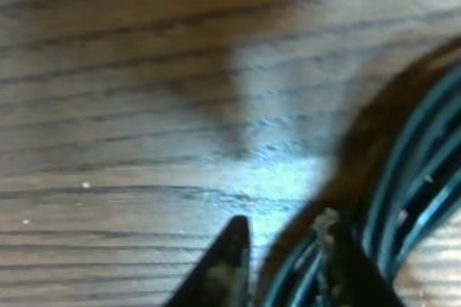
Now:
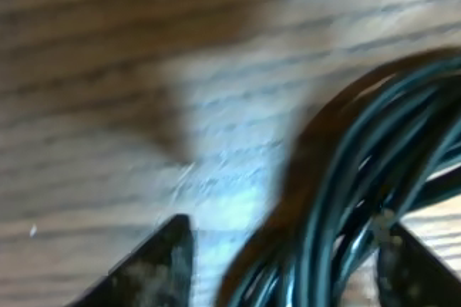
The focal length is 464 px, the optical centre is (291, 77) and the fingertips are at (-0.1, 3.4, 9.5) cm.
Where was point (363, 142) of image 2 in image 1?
[436, 116]
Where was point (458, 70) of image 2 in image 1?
out of view
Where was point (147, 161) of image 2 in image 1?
[205, 123]
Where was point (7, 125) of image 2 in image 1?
[70, 73]
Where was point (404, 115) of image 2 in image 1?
out of view
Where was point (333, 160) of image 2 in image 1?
[400, 132]
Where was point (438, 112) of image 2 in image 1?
out of view
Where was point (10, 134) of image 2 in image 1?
[72, 82]
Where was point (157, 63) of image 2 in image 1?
[229, 18]
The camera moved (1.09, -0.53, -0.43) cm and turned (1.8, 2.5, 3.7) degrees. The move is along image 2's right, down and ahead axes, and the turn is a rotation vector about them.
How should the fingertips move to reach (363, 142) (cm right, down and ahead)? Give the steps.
In image 1: (436, 116)
Lens distortion: small
Corrected for the turn = (436, 116) rotated by (-1.8, -2.5, -3.7) degrees = (417, 121)
Shift in x = 417 - 363 = 54 px
Pixels from centre = 417 - 291 = 126 px
Depth = (focal length * move right - pixels from centre * move ahead) / shift = (464 * 1.09 - 126 * (-0.43)) / 54 = (505.76 - (-54.18)) / 54 = 559.94 / 54 = 10.4 cm
Right of the camera = (x - centre x) * depth / focal length = (363 - 291) * 10.4 / 464 = 1.6 cm
Down from the camera = (y - centre y) * depth / focal length = (142 - 77) * 10.4 / 464 = 1.5 cm
Offset = (right, down, depth) - fingertips = (1.6, 1.5, 10.4) - (-0.1, 3.4, 9.5) = (1.7, -1.9, 0.9) cm
Between the fingers? no
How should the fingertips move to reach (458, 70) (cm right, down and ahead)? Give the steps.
In image 1: out of view, so can't triangulate
Depth ~ 10.6 cm
Right of the camera = (x - centre x) * depth / focal length = (458 - 291) * 10.6 / 464 = 3.8 cm
Down from the camera = (y - centre y) * depth / focal length = (70 - 77) * 10.6 / 464 = -0.2 cm
Offset = (right, down, depth) - fingertips = (3.8, -0.2, 10.6) - (-0.1, 3.4, 9.5) = (3.9, -3.6, 1.1) cm
Between the fingers? no
